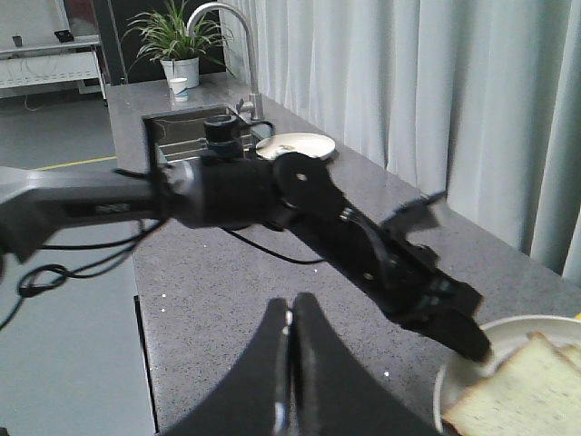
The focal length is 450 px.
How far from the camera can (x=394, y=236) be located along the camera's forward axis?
0.395m

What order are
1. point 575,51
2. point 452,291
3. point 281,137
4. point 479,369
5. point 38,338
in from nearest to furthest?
point 452,291, point 479,369, point 575,51, point 281,137, point 38,338

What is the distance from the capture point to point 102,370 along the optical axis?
5.601ft

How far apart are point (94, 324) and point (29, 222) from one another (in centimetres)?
181.4

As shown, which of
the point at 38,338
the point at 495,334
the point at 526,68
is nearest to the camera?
the point at 495,334

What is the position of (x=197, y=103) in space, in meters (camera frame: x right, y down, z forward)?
(-0.377, -0.436, 1.869)

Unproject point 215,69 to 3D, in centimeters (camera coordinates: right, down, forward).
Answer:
(-38.4, -73.3, 238.3)

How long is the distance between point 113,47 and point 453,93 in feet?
5.853

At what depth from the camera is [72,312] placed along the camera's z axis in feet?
6.634

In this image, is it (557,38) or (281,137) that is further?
(281,137)

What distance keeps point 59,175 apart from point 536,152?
0.708 meters

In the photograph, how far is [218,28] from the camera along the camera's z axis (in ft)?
7.366

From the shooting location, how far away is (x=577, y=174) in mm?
692

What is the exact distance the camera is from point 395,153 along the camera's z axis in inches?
42.21

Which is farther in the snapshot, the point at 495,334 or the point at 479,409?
the point at 495,334

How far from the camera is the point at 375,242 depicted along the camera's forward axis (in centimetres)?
38.5

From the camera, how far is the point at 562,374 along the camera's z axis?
0.408m

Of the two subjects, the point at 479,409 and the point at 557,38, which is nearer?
the point at 479,409

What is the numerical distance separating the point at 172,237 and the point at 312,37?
816 millimetres

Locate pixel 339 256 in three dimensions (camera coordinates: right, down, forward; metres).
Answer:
(0.045, 0.043, 0.388)

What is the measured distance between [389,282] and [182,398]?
12.22 inches

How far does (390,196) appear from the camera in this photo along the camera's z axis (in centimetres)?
99.1

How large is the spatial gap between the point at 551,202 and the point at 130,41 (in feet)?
6.521
